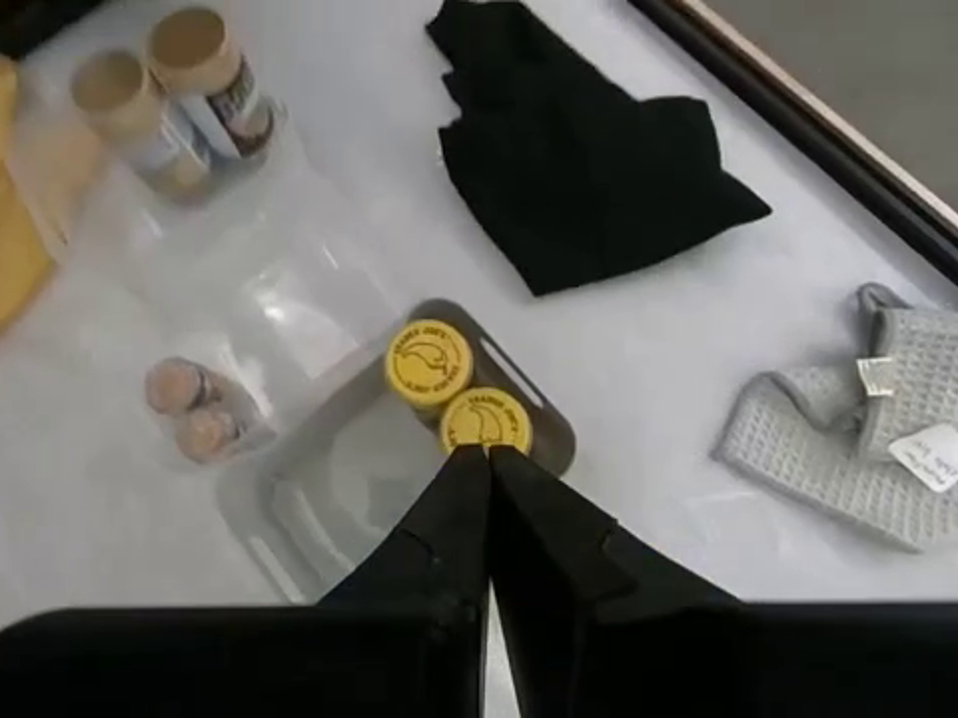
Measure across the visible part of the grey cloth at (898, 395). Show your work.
Real span ≈ 14.7 cm
Edges: (879, 535), (910, 308)
Span in pixels = √((910 − 879)² + (535 − 308)²) = 229 px
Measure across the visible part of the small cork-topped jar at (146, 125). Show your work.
Real span ≈ 5.1 cm
Edges: (116, 150), (172, 105)
Span in pixels = √((172 − 116)² + (150 − 105)²) = 72 px
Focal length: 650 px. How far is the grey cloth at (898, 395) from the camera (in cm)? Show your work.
Distance = focal length × real span / span in pixels = 650 × 14.7 / 229 = 41.7 cm
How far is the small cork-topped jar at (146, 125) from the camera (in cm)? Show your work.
Distance = focal length × real span / span in pixels = 650 × 5.1 / 72 = 46.0 cm
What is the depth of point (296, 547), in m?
0.454
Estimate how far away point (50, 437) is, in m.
0.500
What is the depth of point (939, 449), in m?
0.404
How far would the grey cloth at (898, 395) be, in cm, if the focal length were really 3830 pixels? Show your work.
Distance = focal length × real span / span in pixels = 3830 × 14.7 / 229 = 245.9 cm
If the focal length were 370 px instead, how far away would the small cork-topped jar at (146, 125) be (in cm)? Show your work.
Distance = focal length × real span / span in pixels = 370 × 5.1 / 72 = 26.2 cm
